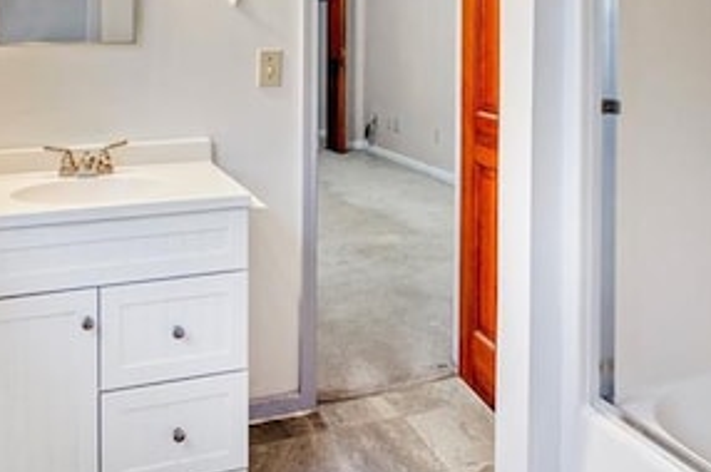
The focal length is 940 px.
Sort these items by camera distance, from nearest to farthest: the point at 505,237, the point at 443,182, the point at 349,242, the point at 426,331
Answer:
the point at 505,237 → the point at 426,331 → the point at 349,242 → the point at 443,182

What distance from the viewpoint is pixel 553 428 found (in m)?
2.13

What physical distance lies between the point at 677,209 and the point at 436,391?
130 cm

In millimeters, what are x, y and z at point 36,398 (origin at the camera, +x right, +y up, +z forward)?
(-711, -359, 2266)

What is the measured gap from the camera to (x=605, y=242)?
2045 millimetres

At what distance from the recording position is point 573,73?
1.99m

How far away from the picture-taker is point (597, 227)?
2.03 meters

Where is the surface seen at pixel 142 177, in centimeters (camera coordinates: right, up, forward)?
(-59, 17, 270)

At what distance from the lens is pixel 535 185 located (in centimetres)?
205

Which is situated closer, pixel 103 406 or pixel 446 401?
pixel 103 406

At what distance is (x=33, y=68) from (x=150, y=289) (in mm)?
834

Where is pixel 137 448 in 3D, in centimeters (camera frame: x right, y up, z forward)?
(-50, -50, 236)

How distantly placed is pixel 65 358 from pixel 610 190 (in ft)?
4.26

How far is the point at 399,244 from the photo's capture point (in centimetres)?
544

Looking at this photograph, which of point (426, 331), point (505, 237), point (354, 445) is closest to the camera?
point (505, 237)

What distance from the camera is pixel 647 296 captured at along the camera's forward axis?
2.21 m

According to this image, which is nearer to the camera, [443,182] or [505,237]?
[505,237]

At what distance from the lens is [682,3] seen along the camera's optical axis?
2113 millimetres

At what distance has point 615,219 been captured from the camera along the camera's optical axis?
2.08 m

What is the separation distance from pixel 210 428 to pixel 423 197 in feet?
15.2

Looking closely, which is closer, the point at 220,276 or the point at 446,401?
the point at 220,276

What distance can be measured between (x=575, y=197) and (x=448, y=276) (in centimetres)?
272

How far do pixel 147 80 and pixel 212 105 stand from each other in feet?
0.66
